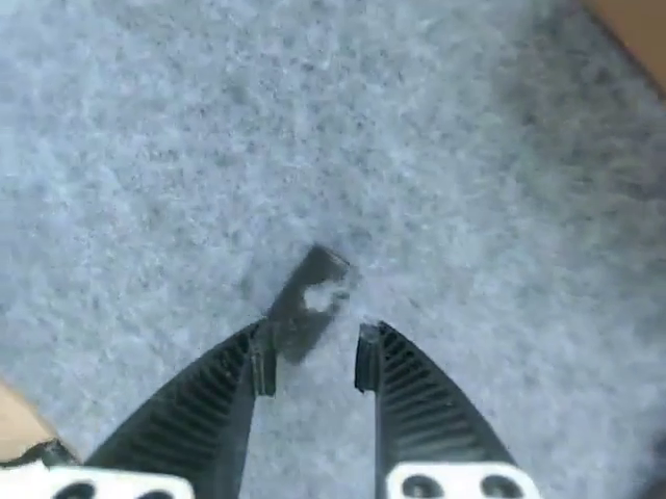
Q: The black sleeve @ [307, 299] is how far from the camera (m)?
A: Approximately 0.160 metres.
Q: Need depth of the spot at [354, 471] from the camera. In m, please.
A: Approximately 0.161 metres.
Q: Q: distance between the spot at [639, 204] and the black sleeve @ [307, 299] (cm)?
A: Approximately 11.0 centimetres.
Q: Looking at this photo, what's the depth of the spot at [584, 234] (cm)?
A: Approximately 15.1 centimetres.
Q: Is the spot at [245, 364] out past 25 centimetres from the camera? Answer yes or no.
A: No.
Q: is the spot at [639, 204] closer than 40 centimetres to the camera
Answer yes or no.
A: Yes.
